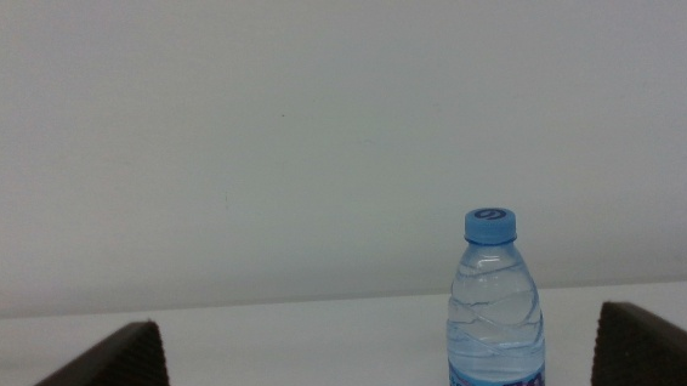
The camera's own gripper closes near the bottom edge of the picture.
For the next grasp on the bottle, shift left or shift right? right
